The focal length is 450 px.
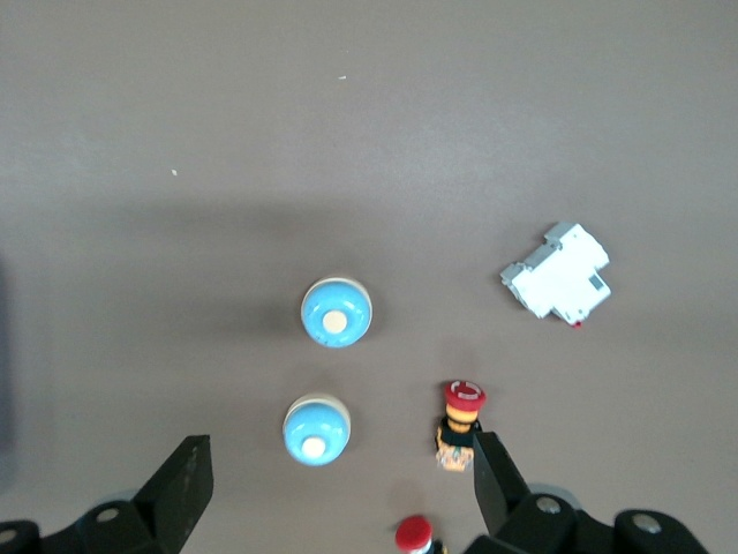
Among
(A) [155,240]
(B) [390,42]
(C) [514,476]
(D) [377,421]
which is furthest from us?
(D) [377,421]

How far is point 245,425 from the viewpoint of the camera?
435mm

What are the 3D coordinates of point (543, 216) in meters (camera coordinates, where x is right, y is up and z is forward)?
(0.154, 0.056, 0.398)

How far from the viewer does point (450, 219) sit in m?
0.398

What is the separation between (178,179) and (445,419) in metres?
0.328

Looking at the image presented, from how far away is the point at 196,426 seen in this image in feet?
1.426

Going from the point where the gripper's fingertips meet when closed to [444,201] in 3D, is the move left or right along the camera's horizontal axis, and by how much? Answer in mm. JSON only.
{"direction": "right", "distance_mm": 75}

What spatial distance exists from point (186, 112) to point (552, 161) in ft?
1.047

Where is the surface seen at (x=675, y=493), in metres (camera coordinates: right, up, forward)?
(0.311, -0.220, 0.453)

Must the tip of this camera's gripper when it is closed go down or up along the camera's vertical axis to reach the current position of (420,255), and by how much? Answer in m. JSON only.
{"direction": "up", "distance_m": 0.081}

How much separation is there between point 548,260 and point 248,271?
262 millimetres

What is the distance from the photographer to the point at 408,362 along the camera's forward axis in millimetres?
424

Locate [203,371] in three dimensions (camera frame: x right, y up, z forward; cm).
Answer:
(-16.0, -8.8, 42.4)

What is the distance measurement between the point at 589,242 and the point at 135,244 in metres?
0.395

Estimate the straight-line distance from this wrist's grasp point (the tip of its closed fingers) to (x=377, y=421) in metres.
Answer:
0.283

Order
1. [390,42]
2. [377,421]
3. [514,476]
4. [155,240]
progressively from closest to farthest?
[514,476] < [390,42] < [155,240] < [377,421]

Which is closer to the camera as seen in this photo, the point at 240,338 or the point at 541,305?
the point at 541,305

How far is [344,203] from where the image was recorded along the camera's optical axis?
0.395m

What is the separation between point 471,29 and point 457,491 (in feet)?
1.412

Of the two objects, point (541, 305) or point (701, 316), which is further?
point (701, 316)

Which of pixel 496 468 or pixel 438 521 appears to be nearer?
pixel 496 468

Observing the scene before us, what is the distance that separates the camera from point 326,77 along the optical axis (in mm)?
374

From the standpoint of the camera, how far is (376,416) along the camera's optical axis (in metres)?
0.434

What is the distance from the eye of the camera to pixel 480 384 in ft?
1.406

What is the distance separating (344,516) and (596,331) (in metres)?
0.311

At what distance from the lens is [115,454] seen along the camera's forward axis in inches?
17.29

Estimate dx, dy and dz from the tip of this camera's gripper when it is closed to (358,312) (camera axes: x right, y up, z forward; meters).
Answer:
(-0.001, 0.031, 0.216)
